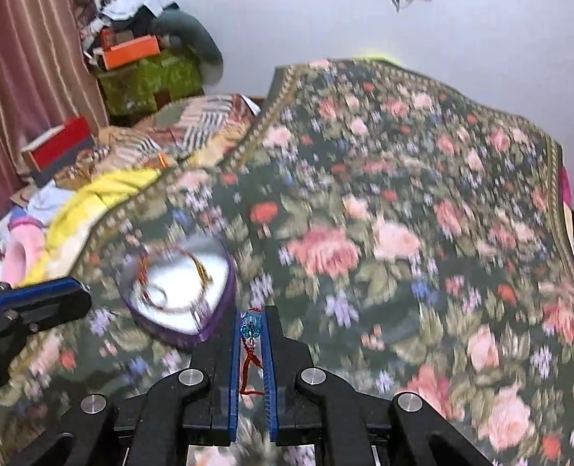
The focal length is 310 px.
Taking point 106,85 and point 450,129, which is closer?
point 450,129

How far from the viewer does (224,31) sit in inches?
54.89

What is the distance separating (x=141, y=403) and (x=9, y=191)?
5.782ft

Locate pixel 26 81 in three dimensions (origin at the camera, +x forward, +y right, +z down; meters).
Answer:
(1.066, -1.334, -0.829)

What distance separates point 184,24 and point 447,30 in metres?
1.23

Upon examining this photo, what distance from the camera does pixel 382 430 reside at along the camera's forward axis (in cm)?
6.1

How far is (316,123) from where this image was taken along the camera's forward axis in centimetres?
58.5

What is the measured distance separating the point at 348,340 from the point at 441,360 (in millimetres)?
78

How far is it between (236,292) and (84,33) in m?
1.94

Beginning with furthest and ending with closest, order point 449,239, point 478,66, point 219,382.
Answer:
point 478,66
point 449,239
point 219,382

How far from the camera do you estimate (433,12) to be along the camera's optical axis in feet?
3.17

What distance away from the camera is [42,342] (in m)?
0.24

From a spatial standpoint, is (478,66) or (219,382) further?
(478,66)

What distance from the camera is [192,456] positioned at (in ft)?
0.54

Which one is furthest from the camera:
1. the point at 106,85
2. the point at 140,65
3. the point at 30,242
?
the point at 106,85

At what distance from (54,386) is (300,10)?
1.58 m

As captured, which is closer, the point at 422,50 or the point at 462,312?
the point at 462,312

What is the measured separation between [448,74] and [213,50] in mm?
1179

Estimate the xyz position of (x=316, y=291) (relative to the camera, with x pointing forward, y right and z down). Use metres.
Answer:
(0.246, 0.024, 0.046)

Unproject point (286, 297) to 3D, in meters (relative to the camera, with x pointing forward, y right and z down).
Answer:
(0.252, 0.000, 0.053)

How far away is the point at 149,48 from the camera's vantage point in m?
1.19

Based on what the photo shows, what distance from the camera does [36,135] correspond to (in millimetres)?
1231

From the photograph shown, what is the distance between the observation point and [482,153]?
545 mm
